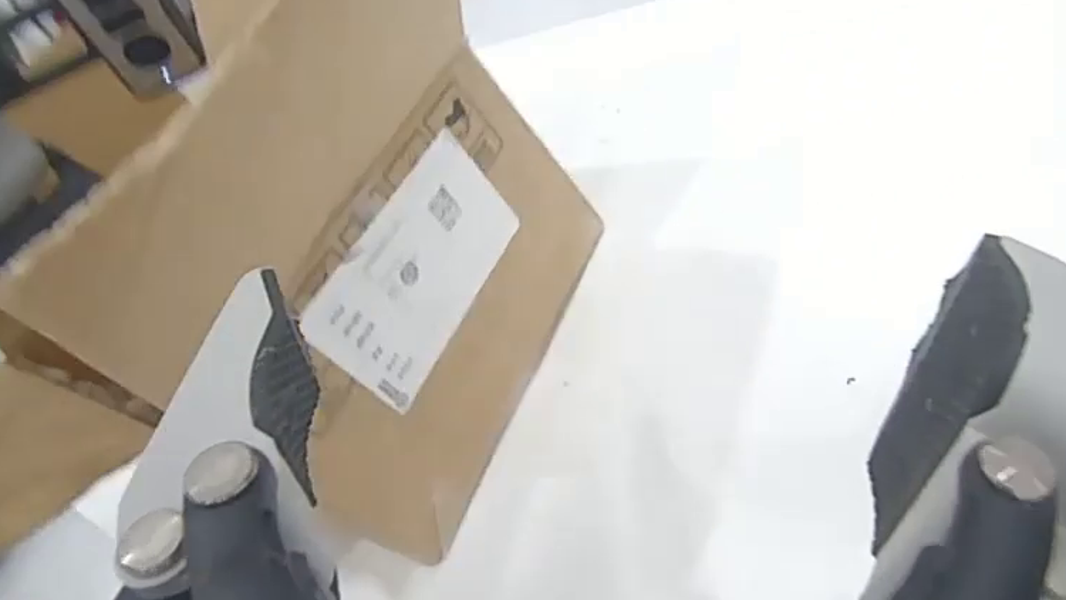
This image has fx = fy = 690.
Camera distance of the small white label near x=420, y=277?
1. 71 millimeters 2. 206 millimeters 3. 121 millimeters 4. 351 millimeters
4
